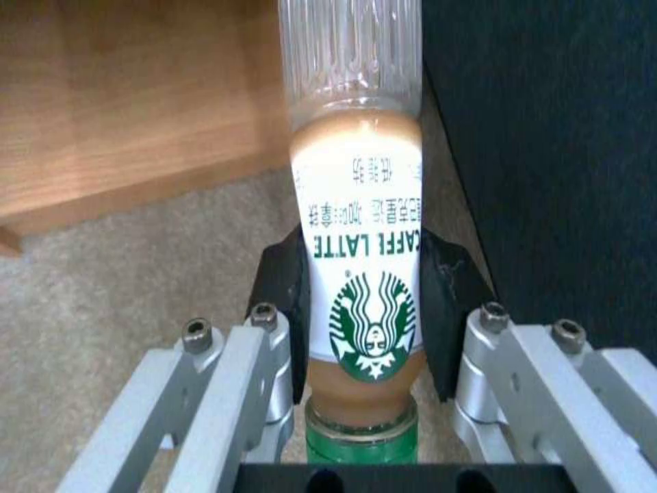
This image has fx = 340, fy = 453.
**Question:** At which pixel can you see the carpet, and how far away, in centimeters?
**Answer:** 137,287, 38 cm

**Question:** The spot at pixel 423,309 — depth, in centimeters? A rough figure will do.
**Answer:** ~11 cm

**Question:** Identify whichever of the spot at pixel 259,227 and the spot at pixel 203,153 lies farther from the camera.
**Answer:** The spot at pixel 259,227

